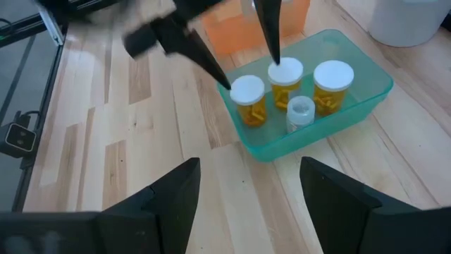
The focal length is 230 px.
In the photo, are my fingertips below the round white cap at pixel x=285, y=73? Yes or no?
Yes.
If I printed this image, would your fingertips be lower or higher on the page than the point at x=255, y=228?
In the image, the fingertips appear higher than the point at x=255, y=228.
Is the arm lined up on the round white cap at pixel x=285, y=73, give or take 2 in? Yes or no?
No.
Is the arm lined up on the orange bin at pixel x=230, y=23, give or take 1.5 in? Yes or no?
No.
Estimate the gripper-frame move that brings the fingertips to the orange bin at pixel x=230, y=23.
It's 0.2 in left, 3.4 in up and 12.6 in forward in the gripper's frame.
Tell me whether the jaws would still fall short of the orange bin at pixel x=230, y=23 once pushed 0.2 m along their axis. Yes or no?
Yes.
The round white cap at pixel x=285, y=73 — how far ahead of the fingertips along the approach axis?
It's 8.0 in.
